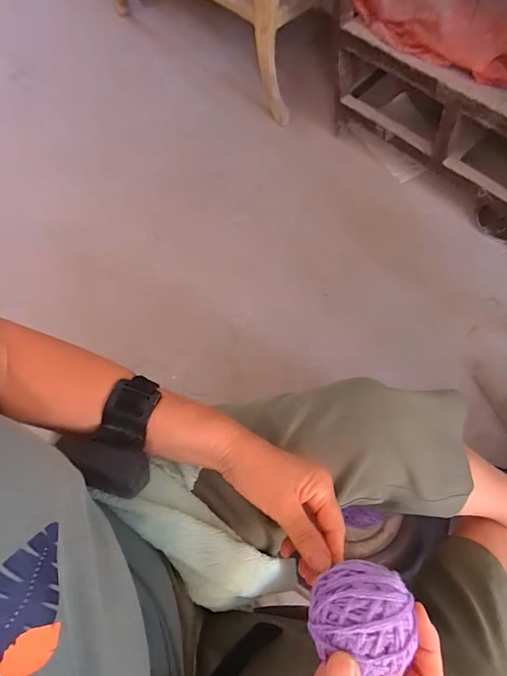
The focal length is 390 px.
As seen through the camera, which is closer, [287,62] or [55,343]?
[55,343]

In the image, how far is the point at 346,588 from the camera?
0.205 meters

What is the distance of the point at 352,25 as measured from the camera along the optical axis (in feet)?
2.894

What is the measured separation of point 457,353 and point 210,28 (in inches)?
50.57

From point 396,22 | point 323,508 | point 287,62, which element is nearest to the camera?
point 323,508

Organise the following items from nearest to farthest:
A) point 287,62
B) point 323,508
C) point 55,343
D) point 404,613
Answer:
point 404,613 < point 323,508 < point 55,343 < point 287,62

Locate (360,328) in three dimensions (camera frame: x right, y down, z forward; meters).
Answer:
(0.261, -0.012, 0.904)

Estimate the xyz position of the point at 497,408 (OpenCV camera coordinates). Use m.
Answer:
(0.499, 0.149, 0.719)

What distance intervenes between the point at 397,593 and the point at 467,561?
0.303 metres

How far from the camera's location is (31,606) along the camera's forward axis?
180mm

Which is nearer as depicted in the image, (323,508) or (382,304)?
(323,508)

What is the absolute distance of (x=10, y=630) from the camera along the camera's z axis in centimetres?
17.0

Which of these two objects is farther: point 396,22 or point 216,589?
point 396,22

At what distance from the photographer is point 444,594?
36.6cm

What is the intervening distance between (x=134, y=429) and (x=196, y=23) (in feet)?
5.121

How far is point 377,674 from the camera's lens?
0.186 meters

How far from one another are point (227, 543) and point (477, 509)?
14.41 inches

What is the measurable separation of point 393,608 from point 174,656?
0.186 m

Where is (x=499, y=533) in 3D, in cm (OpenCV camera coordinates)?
(37.4, 29.8, 50.8)

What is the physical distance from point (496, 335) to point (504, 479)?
43.8 centimetres

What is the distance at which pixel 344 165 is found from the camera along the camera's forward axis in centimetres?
103.0

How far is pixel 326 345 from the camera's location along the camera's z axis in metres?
0.912

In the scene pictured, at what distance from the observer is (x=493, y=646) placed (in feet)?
1.003
